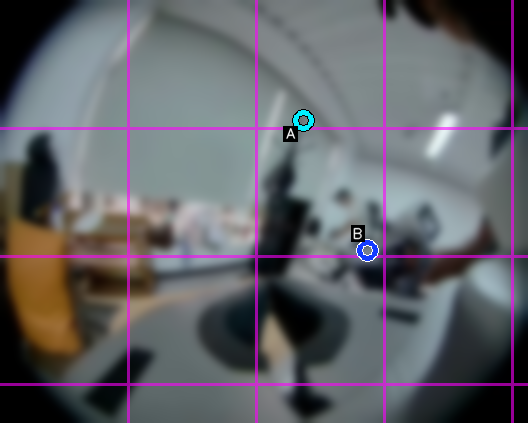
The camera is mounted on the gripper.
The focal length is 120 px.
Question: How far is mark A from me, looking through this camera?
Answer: 5.1 feet

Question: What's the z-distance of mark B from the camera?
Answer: 0.5 feet

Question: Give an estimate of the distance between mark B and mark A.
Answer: 6.7 feet

